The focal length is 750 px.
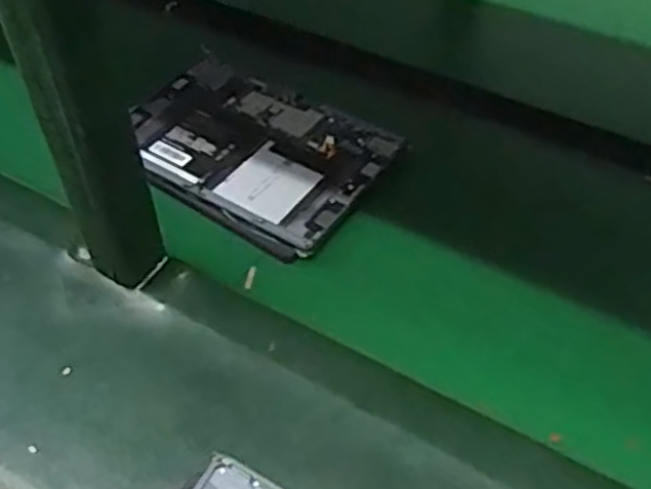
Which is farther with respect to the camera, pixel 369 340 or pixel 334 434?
pixel 369 340

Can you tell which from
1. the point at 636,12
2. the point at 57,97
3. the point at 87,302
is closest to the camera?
the point at 57,97

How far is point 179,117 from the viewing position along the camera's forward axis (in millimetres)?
745

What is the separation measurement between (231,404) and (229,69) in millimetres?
396

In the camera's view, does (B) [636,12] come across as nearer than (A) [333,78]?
No

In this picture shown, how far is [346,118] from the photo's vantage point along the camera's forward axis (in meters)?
0.734

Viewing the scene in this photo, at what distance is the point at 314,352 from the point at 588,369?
20.4 centimetres

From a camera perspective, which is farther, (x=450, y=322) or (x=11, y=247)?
(x=11, y=247)

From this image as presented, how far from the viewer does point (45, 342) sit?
22.88 inches

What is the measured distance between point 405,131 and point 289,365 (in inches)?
10.92

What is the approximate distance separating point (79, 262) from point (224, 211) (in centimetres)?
12.8

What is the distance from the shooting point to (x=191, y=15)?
899 mm

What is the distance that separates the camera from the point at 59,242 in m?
0.650

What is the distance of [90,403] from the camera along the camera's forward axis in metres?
0.543

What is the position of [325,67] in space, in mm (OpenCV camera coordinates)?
(0, -184, 773)

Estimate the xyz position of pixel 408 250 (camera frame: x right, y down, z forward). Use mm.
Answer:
(70, 5, 625)

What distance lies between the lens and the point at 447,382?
0.537m

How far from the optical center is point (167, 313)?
583mm

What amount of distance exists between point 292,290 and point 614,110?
1.505ft

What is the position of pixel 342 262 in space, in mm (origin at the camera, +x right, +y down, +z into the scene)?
(14, 15, 619)

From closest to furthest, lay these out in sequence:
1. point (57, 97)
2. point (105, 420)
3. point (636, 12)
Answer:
point (57, 97), point (105, 420), point (636, 12)

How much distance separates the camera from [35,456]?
1.712 ft

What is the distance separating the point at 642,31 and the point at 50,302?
811 mm
